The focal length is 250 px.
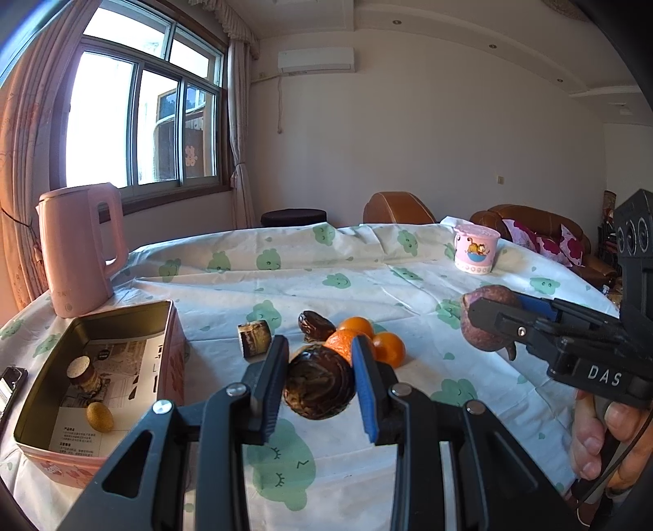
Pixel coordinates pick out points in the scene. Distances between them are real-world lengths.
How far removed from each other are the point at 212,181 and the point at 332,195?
3.932ft

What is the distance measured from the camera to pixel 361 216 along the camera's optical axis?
252.0 cm

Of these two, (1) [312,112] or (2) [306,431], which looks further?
(1) [312,112]

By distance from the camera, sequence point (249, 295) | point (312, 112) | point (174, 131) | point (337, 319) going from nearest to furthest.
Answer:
point (337, 319)
point (249, 295)
point (174, 131)
point (312, 112)

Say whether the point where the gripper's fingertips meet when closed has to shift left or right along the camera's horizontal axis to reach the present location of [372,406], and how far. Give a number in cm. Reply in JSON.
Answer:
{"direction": "right", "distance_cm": 1.7}

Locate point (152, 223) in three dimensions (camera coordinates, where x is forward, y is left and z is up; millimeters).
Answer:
(1256, 1025, 346)

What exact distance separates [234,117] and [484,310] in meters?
2.475

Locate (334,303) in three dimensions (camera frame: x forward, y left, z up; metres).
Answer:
(0.325, -0.019, -0.031)

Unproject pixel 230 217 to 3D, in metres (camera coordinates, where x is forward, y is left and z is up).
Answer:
(2.258, 0.862, 0.596)

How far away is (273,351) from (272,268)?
0.350 meters

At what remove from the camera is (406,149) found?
2.190 m

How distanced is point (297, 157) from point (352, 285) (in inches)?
92.80

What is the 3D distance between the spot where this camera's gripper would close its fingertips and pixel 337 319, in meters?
0.166

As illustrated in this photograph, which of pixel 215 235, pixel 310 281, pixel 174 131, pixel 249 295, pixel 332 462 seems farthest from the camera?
pixel 174 131

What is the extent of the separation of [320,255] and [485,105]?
2983 mm

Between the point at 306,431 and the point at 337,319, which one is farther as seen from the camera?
the point at 337,319

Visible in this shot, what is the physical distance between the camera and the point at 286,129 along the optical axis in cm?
224.5

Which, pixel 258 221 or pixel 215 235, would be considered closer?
pixel 215 235

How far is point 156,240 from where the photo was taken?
131.2cm

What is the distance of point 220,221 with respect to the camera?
82.15 inches

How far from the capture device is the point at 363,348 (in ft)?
0.345

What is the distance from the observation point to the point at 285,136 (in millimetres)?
2274

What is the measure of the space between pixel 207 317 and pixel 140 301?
14.8 centimetres

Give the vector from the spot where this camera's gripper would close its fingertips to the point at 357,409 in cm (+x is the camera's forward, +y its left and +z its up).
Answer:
(4.3, -3.0, -6.5)

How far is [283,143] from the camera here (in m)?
2.303

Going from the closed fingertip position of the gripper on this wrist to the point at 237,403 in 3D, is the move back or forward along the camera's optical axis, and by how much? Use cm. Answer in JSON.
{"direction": "back", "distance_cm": 6.0}

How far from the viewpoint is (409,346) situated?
0.242 meters
